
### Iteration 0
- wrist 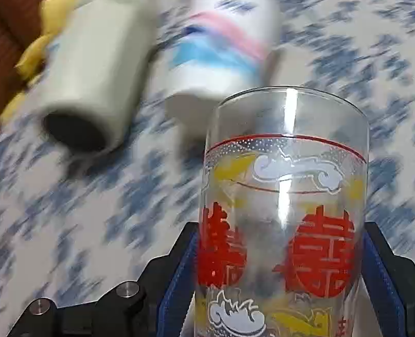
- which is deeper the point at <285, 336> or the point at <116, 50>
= point at <116, 50>
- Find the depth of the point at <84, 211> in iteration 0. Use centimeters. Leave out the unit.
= 21.4

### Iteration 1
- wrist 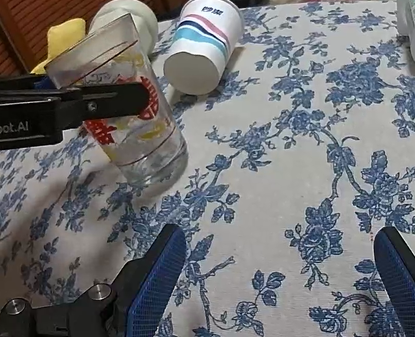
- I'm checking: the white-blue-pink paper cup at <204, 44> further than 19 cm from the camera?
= Yes.
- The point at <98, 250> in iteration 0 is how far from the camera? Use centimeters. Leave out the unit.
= 19.1

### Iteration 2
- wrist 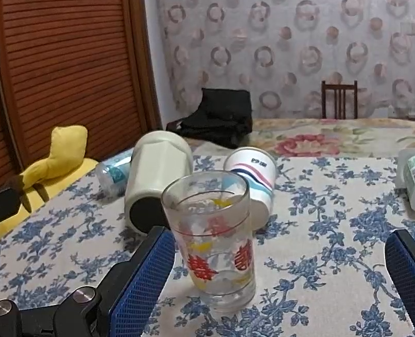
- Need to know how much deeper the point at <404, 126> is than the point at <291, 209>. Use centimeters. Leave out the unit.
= 82.0
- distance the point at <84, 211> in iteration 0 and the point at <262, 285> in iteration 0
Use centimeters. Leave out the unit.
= 16.8
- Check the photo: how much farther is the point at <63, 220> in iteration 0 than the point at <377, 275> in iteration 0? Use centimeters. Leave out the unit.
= 13.8
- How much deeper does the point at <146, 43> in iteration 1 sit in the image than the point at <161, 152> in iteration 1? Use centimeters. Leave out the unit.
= 13.6
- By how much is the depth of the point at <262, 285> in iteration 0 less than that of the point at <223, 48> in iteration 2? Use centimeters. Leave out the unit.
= 203.6
